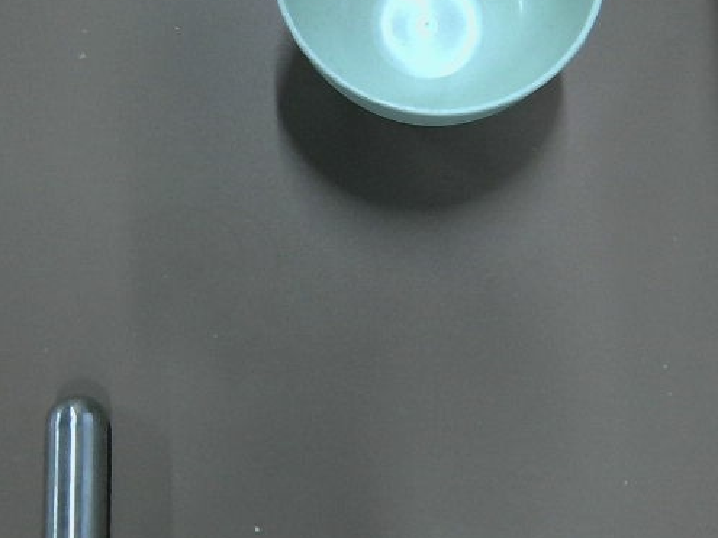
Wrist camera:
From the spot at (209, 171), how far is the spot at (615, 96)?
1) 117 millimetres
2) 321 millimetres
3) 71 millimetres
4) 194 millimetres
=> 4
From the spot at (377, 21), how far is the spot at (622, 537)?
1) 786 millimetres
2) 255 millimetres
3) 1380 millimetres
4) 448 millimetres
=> 2
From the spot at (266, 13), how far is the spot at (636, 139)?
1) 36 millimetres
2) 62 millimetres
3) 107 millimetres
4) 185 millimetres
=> 4
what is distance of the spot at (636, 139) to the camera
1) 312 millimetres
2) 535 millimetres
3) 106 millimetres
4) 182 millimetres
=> 1
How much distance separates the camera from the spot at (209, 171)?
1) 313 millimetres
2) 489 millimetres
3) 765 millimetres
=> 1
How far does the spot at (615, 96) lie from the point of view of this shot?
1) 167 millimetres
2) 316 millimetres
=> 2
